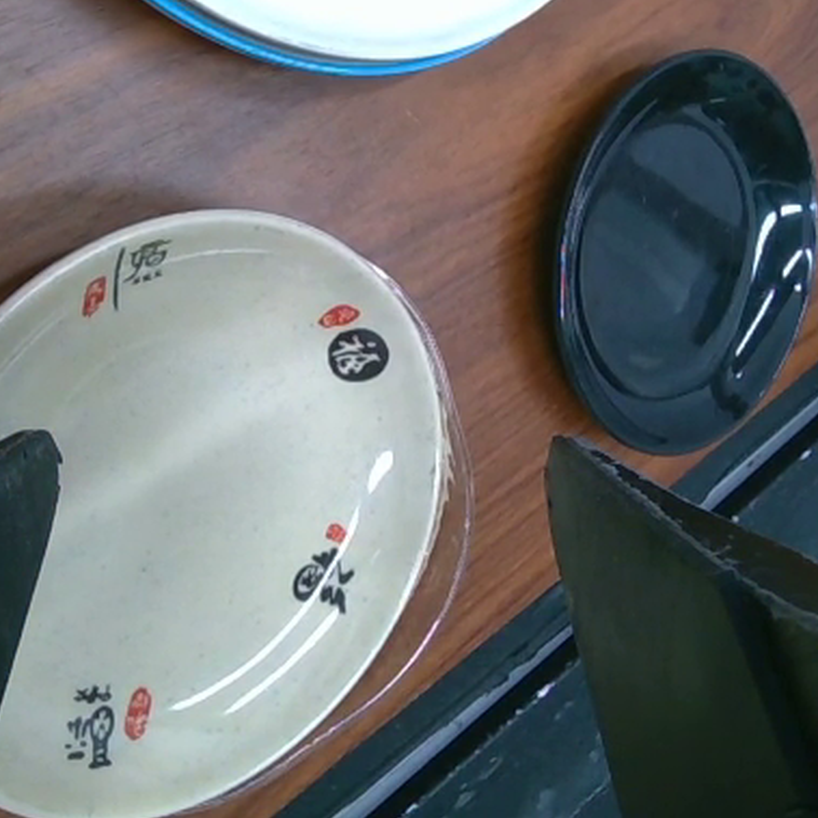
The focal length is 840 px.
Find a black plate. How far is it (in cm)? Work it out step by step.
Location: (689, 219)
Edges: (686, 55), (686, 450)
Apparent span = 450 - 55 = 395 px
Physical span ≈ 14.9 cm
Distance = focal length · physical span / apparent span = 840 · 14.9 / 395 = 31.7 cm
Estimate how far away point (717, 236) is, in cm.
33.9
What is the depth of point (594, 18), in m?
0.294
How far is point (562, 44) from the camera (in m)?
0.288
